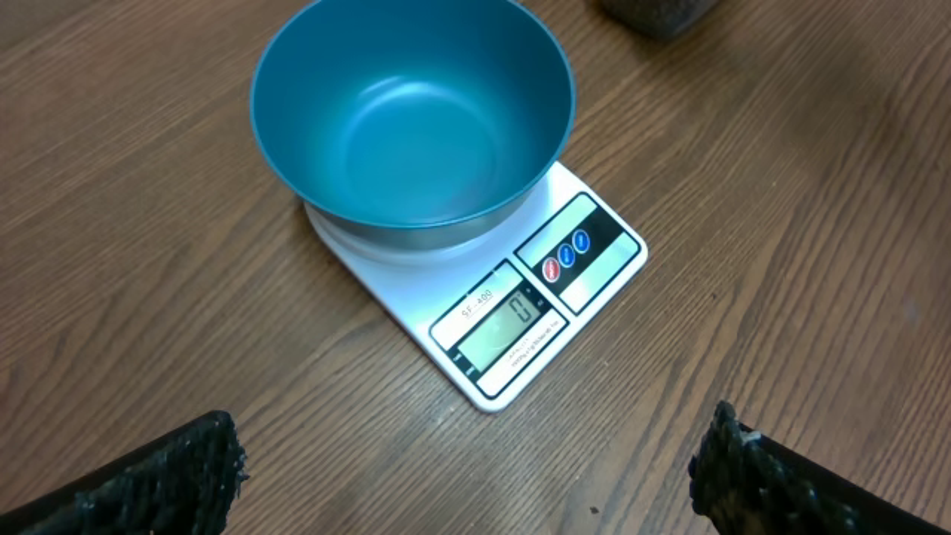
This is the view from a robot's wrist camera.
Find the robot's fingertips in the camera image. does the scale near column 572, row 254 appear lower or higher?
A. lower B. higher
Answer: B
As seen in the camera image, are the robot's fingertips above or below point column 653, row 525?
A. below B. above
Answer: B
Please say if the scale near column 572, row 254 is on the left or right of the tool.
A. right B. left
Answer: A
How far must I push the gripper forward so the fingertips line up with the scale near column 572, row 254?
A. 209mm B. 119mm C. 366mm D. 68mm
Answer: A
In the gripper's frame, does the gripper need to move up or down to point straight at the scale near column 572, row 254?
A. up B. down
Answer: B
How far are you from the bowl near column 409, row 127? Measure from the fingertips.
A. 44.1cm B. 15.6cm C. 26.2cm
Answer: C
